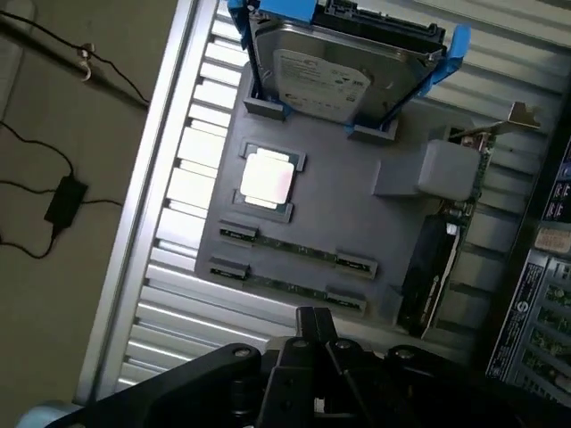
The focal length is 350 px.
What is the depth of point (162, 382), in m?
0.086
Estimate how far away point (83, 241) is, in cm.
121.1
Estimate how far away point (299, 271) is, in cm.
32.9
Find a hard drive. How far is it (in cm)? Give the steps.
Position in the image: (348, 69)
Edges: (250, 37), (425, 83)
Size in the image = √((425 − 250)² + (83 − 37)²) = 181 px
True size ≈ 10.3 cm
Distance from the camera = focal length × true size ÷ size in the image = 350 × 10.3 ÷ 181 = 19.9 cm
